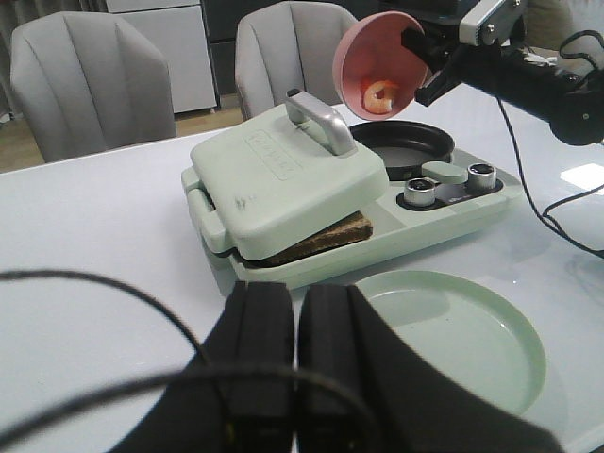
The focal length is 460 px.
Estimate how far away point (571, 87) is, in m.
0.46
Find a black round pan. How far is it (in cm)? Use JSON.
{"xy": [406, 143], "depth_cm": 67.4}
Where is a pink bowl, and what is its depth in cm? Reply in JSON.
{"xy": [370, 52], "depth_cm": 60.4}
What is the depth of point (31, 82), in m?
1.42
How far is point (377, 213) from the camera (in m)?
0.51
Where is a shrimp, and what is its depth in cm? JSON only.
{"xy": [378, 94], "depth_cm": 61.5}
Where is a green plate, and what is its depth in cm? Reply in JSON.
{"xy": [473, 335], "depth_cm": 41.6}
